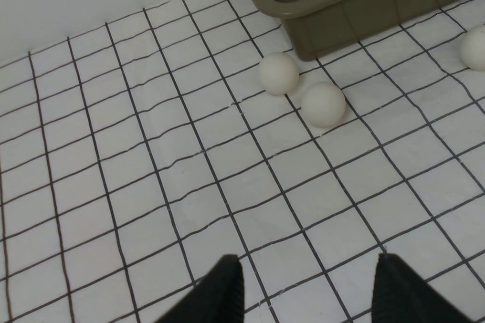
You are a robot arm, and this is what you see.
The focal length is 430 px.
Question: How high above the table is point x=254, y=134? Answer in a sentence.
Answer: It's 0.0 cm up.

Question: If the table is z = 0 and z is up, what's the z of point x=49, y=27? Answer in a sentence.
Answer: Its height is 1.9 cm.

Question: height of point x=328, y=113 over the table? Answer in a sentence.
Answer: Its height is 2.1 cm.

